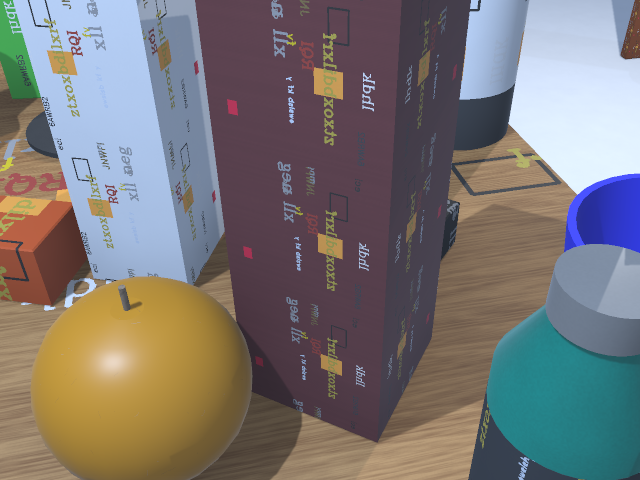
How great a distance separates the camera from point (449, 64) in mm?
225

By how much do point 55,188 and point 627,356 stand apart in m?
0.38

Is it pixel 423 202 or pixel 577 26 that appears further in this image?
pixel 577 26

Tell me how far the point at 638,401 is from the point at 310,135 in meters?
0.12

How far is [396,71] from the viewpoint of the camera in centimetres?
18.0

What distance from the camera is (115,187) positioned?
326mm

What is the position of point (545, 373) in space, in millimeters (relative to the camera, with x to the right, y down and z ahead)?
(61, 36, 179)

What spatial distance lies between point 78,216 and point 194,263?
0.06 m

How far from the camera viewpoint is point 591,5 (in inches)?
107.07

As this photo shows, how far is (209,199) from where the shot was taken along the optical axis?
0.37m

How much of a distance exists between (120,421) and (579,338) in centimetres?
14.5

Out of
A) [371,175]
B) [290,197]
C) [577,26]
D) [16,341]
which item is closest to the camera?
[371,175]

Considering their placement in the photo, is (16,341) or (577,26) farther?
(577,26)

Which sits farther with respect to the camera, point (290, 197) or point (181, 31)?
point (181, 31)

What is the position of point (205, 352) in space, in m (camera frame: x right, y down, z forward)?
(-0.040, 0.040, 0.234)

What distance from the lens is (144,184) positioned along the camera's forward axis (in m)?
0.32

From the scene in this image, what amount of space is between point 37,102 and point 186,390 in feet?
1.37

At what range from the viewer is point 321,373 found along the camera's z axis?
0.887 feet

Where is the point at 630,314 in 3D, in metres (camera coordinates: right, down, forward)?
(0.076, 0.018, 0.161)

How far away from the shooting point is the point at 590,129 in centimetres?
185.8

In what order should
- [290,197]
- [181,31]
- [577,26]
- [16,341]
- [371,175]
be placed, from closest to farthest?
[371,175], [290,197], [181,31], [16,341], [577,26]

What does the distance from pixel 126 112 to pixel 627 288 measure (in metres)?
0.22

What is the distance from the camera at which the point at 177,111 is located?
31.6 centimetres
